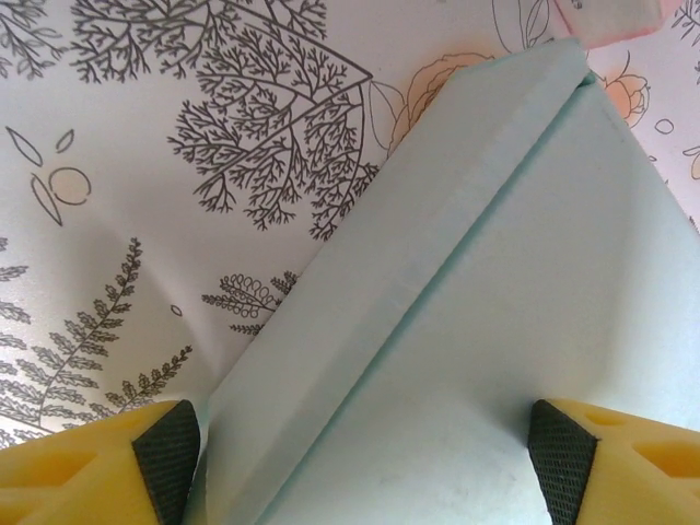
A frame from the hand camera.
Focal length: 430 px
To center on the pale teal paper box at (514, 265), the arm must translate right.
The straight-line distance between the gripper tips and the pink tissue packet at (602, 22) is 12.2 cm.
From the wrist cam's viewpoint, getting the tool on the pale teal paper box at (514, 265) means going up.
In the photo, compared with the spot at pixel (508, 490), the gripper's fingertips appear higher.
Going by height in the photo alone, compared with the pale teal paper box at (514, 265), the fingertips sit lower.
